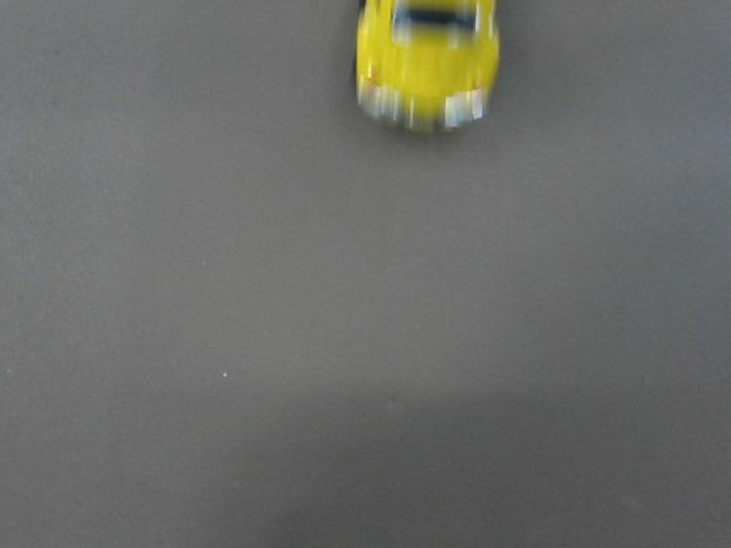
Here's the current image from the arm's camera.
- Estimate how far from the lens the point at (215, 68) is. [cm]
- 22.9 centimeters
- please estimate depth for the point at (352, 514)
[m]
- 0.178 meters
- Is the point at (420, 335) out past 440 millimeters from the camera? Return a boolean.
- false
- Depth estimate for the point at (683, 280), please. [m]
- 0.215 meters
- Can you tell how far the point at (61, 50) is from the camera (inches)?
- 8.9 inches
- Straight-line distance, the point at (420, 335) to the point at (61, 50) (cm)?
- 15.9 centimeters
